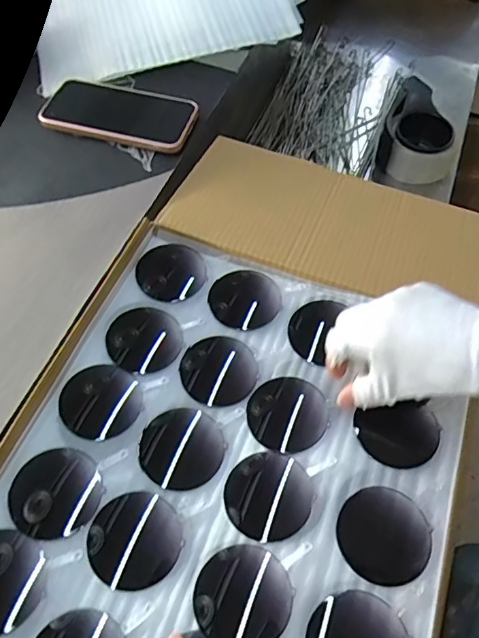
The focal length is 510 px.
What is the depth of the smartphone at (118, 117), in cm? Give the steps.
Opposite edges: (47, 100), (192, 130)
True size across the line of sight ≈ 16.4 cm
Size in the image = √((192 − 47)² + (130 − 100)²) = 148 px
Depth = focal length × true size / size in the image = 510 × 16.4 / 148 = 56.5 cm
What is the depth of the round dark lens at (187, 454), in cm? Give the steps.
Opposite edges: (139, 449), (226, 449)
True size across the line of sight ≈ 6.8 cm
Size in the image = 226 − 139 = 87 px
Depth = focal length × true size / size in the image = 510 × 6.8 / 87 = 39.9 cm
